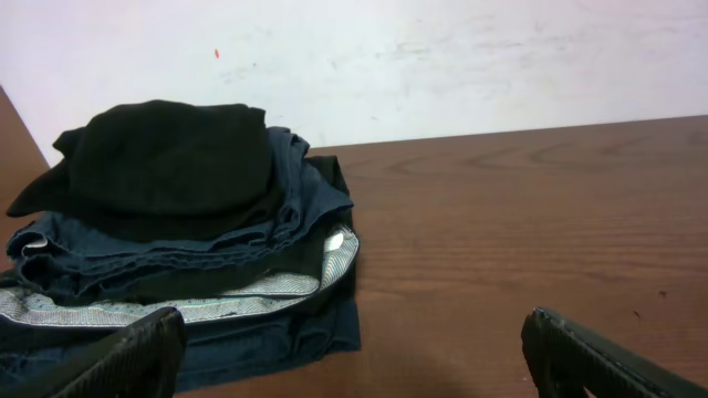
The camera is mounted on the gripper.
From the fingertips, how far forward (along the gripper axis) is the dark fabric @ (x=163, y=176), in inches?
8.1 inches
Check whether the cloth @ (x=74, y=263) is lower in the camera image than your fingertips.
No
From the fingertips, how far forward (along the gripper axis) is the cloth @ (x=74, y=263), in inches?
5.2 inches
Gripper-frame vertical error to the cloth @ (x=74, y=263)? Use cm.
Down: 7.8 centimeters
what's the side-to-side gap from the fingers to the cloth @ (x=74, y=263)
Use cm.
Left: 19.8 centimeters
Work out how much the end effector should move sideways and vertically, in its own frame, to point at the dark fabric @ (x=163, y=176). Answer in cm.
Left: 16.3 centimeters, down: 4.2 centimeters
